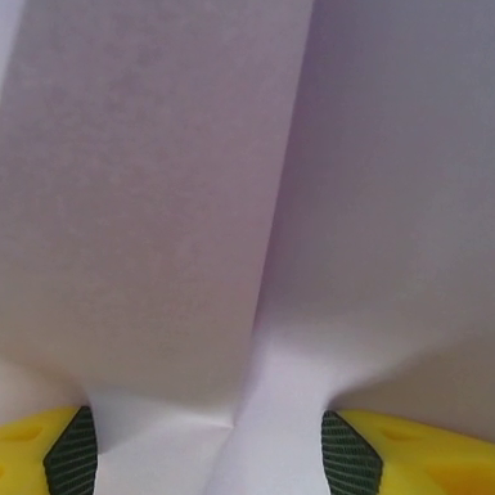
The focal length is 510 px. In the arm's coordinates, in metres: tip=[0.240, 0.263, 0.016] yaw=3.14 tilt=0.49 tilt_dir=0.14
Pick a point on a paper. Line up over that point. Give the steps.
Paper: pixel (444, 289)
Going straight down, the gripper lands at: (222, 415)
Gap right in the picture ≈ 0.031 m
Gap up in the picture ≈ 0.036 m
Picture right, in the arm's axes = (cos(yaw), sin(yaw)) = (cos(3.14), sin(3.14)) = (-1.000, 0.002)
Picture up, in the arm's axes = (-sin(yaw), cos(yaw)) = (-0.002, -1.000)
Move = gap right × picture right + gap up × picture up = 0.031 × (-1.000, 0.002) + 0.036 × (-0.002, -1.000) = (-0.031, -0.036) m
Target = tip + move = (0.240, 0.263) + (-0.031, -0.036) = (0.209, 0.227) m
Distance to move = √((-0.031)² + (-0.036)²) = 0.048 m
Lined up to begin with (within 0.02 m)? 0.048 ≥ 0.02, so no
